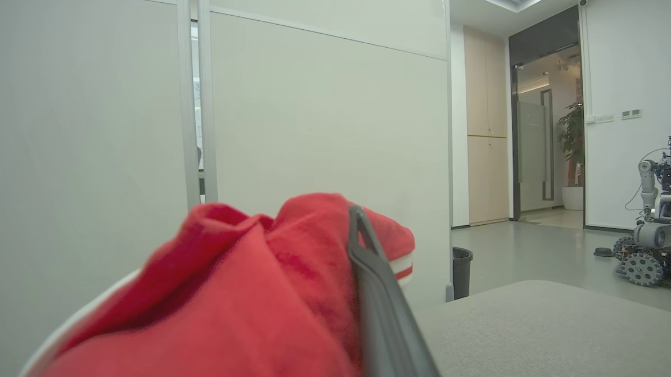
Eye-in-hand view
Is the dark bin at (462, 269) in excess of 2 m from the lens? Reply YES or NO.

NO

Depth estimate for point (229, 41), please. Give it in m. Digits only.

0.85

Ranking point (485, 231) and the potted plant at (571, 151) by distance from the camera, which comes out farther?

potted plant at (571, 151)

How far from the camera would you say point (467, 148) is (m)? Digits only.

3.35

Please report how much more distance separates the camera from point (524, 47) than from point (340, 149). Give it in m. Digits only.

2.61

